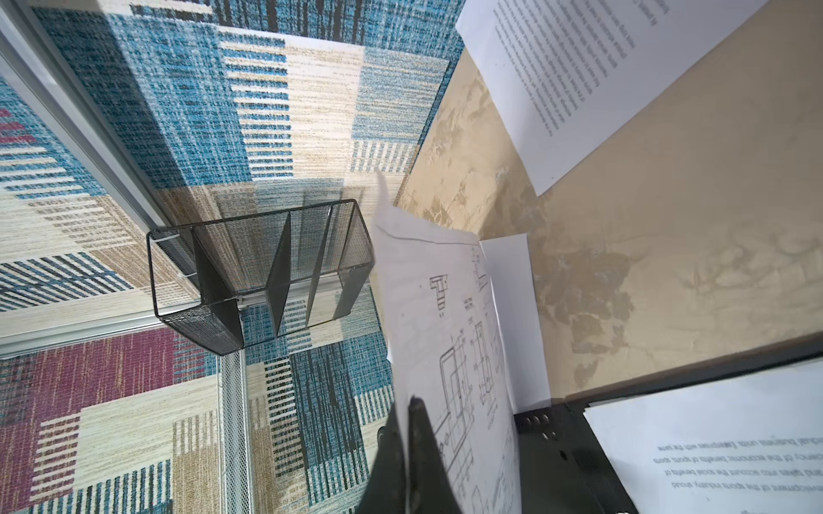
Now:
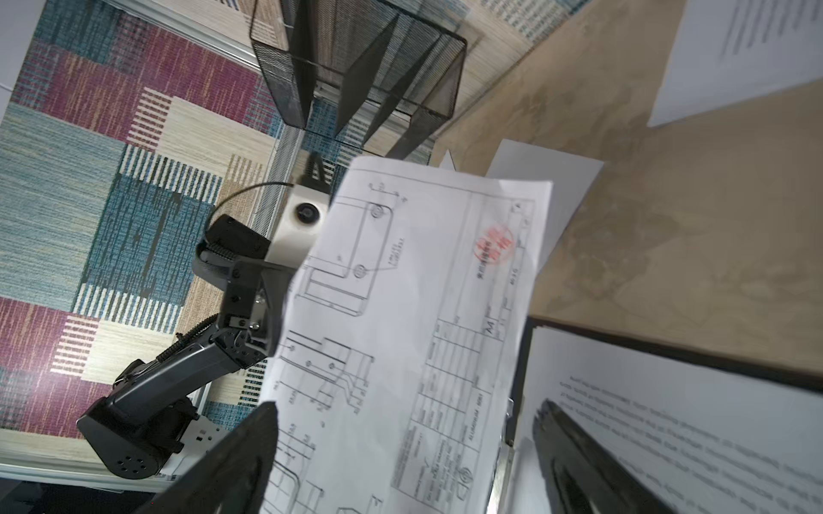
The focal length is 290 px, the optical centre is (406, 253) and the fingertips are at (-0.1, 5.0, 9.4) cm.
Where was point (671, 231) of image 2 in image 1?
[624, 263]
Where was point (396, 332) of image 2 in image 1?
out of view
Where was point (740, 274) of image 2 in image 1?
[707, 272]
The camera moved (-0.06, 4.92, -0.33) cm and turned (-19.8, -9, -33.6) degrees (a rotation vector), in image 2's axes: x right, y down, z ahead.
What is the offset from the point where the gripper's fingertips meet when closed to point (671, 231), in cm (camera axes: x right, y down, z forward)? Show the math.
Same point in image 1: (624, 263)
Lens distortion: small
Without the rotation = (624, 263) rotated by (19.8, 9, 33.6) degrees = (675, 310)
Shift in y = 310 − 231 = 79 px
Pixels from centre = 310 − 253 = 57 px
Depth = (focal length × move down − pixels from centre × move ahead) / shift = (290 × 4.92 − 57 × (-0.33)) / 79 = (1426.8 − (-18.81)) / 79 = 1445.61 / 79 = 18.3 cm
Right of the camera = (x − centre x) × depth / focal length = (671 − 406) × 18.3 / 290 = 16.7 cm
Down from the camera = (y − centre y) × depth / focal length = (231 − 253) × 18.3 / 290 = -1.4 cm
From the fingertips = (right, down, depth) − fingertips = (16.7, -1.4, 18.3) − (-0.1, 5.0, 9.4) = (16.8, -6.4, 8.9) cm
Would the fingertips close on that exact spot? no
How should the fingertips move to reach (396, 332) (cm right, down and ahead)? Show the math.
Same point in image 1: out of view, so can't triangulate
Estimated depth ≈ 15.9 cm
Right of the camera ≈ -0.5 cm
Down from the camera ≈ 4.0 cm
From the fingertips = (right, down, depth) − fingertips = (-0.5, 4.0, 15.9) − (-0.1, 5.0, 9.4) = (-0.4, -1.0, 6.5) cm
Would the fingertips close on that exact spot? no
